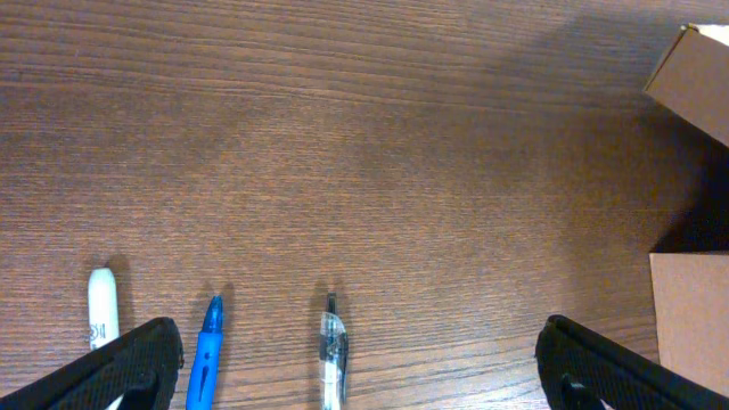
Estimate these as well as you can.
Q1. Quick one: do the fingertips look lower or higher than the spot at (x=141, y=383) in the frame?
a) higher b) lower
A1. a

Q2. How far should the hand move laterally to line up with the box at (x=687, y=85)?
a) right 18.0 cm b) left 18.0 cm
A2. a

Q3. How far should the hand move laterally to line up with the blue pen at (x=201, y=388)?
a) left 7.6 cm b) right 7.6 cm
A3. a

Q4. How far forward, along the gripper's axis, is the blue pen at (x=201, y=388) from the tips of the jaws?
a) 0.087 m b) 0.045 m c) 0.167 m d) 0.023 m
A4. b

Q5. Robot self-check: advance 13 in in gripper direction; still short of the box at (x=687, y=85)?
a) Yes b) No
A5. b

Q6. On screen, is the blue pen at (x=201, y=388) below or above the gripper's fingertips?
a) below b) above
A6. a

